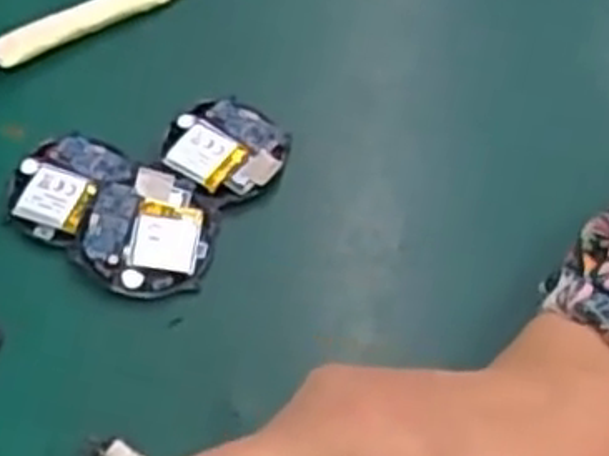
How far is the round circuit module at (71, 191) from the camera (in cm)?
36.0
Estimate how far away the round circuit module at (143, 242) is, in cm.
35.2
